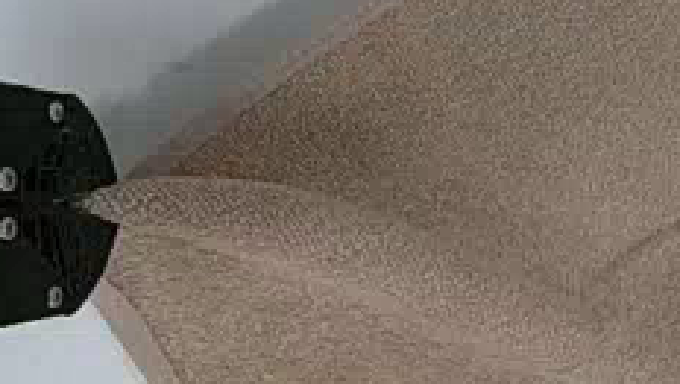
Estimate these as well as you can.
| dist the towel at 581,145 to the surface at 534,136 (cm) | 2.1 |
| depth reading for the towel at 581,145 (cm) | 26.2 |
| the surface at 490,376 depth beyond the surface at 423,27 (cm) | 4.7 |
